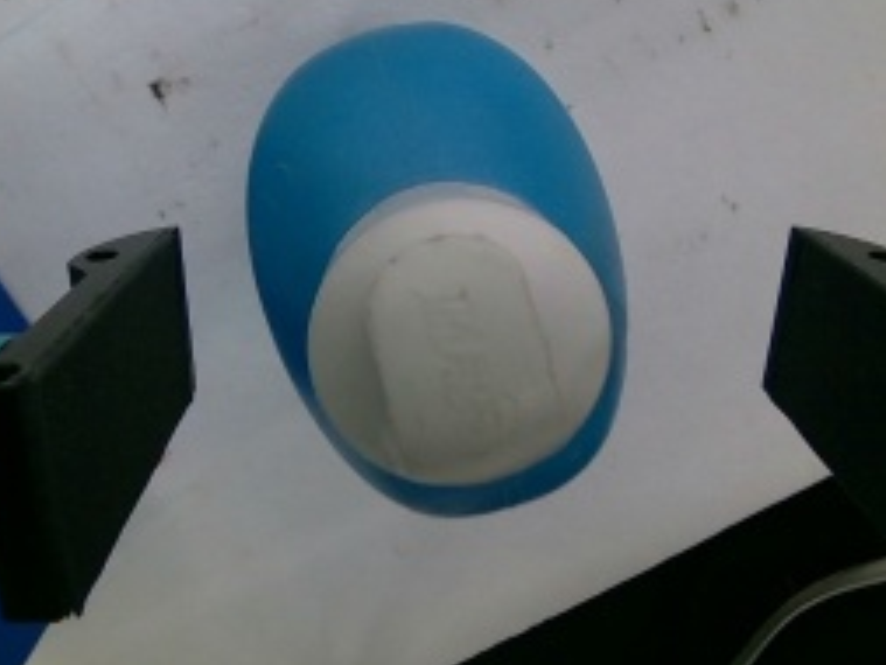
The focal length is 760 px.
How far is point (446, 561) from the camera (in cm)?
30.8
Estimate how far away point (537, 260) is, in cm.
8.2
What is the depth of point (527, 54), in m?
0.26
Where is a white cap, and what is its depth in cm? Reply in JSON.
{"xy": [460, 337], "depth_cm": 8.1}
